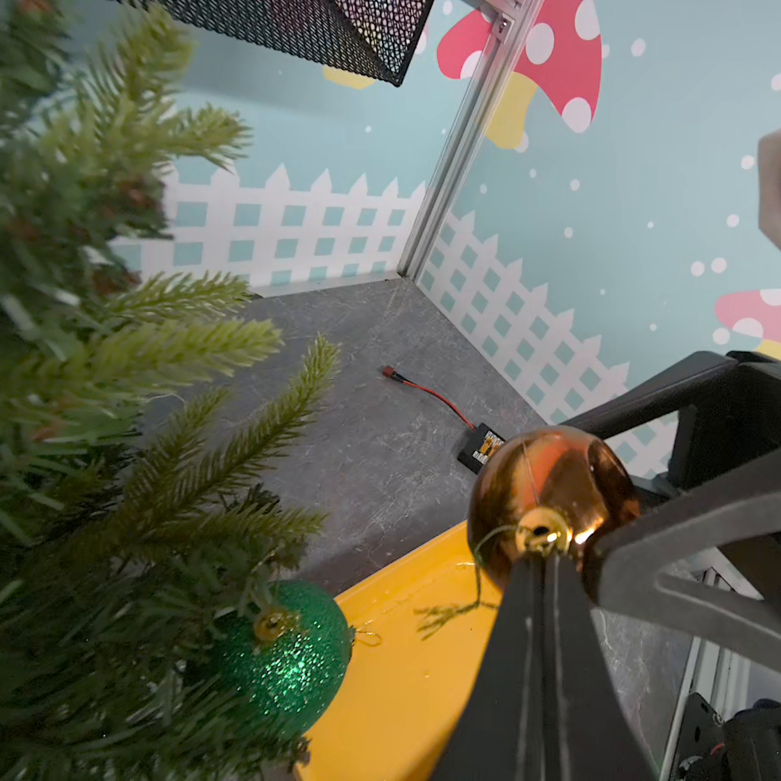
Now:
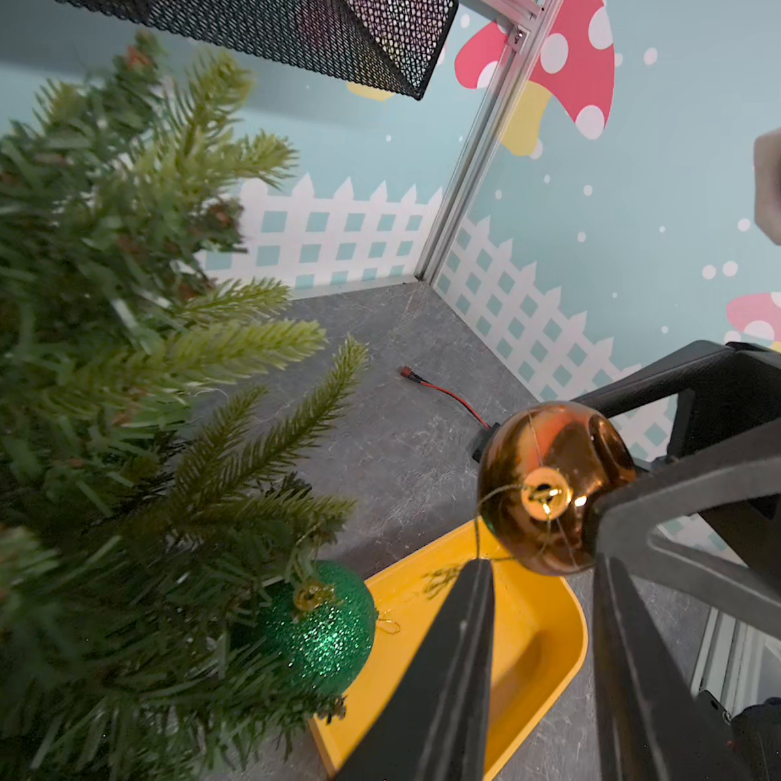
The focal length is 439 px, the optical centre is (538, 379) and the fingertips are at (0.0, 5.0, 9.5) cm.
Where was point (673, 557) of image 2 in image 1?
[681, 598]
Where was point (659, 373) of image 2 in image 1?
[659, 389]
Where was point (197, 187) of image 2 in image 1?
[123, 163]
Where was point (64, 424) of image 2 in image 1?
out of view
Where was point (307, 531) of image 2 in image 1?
[263, 558]
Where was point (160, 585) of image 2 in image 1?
[95, 620]
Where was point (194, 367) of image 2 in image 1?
[123, 374]
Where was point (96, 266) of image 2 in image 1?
out of view
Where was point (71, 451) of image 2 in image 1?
out of view
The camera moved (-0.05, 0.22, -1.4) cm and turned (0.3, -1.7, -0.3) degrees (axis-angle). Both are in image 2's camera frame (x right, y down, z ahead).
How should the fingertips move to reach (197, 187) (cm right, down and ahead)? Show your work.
Match in image 1: (123, 163)
Lens distortion: small
With the camera's turn undone = (123, 163) rotated by (-0.3, 1.7, 0.3) degrees = (149, 170)
Disparity in x = 149 − 197 = -48 px
Pixels from centre = 149 − 538 = -389 px
Depth = (focal length × move right − pixels from centre × move ahead) / disparity = (439 × (-0.05) − (-389) × (-1.4)) / (-48) = (-21.95 − 544.6) / (-48) = -566.55 / (-48) = 11.8 cm
Right of the camera ≈ -9.2 cm
Down from the camera ≈ -4.9 cm
From the fingertips = (right, down, depth) − fingertips = (-9.2, -4.9, 11.8) − (0.0, 5.0, 9.5) = (-9.2, -9.9, 2.3) cm
Between the fingers? no
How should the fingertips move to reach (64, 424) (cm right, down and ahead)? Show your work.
Match in image 1: out of view, so can't triangulate
Depth by eye ≈ 11.6 cm
Right of the camera = (x − centre x) × depth / focal length = (64 − 538) × 11.6 / 439 = -12.5 cm
Down from the camera = (y − centre y) × depth / focal length = (424 − 379) × 11.6 / 439 = 1.2 cm
From the fingertips = (right, down, depth) − fingertips = (-12.5, 1.2, 11.6) − (0.0, 5.0, 9.5) = (-12.5, -3.8, 2.1) cm
Between the fingers? no
